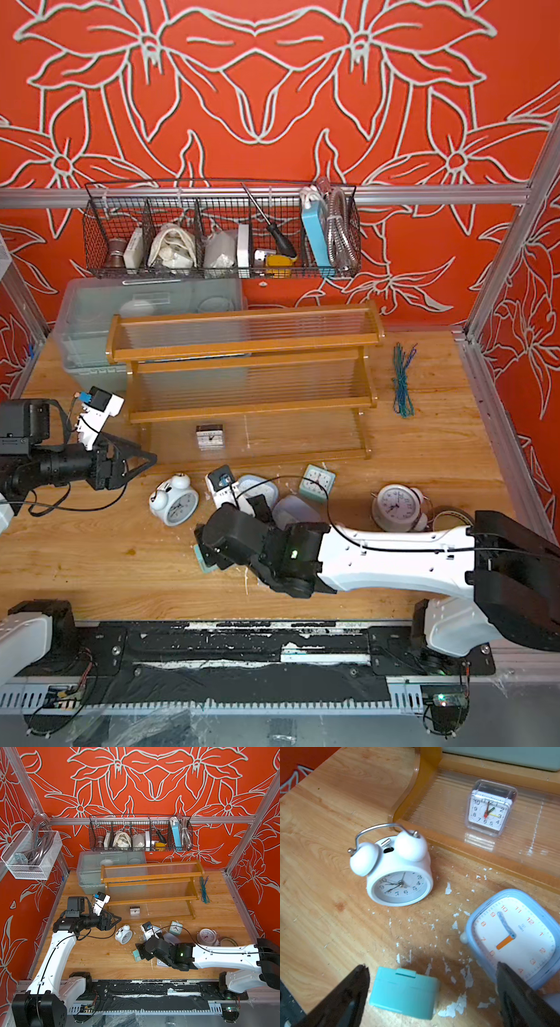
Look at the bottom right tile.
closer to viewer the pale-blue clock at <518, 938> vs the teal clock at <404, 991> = The teal clock.
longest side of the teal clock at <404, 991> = 0.060 metres.
